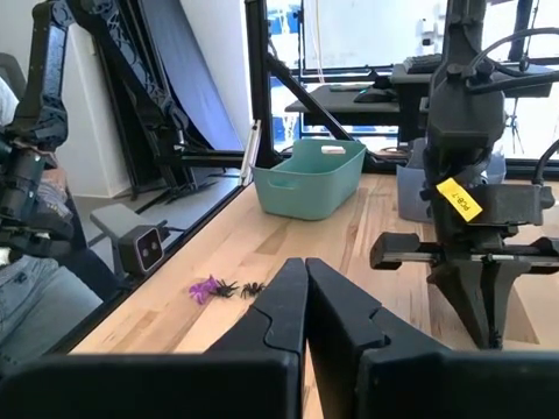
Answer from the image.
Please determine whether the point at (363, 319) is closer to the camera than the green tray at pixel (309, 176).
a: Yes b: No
a: Yes
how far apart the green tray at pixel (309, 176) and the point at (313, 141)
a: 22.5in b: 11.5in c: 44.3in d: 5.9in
d: 5.9in
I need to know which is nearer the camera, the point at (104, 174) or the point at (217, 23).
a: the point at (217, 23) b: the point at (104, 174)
b: the point at (104, 174)
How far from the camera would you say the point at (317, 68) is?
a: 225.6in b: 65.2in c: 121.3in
c: 121.3in
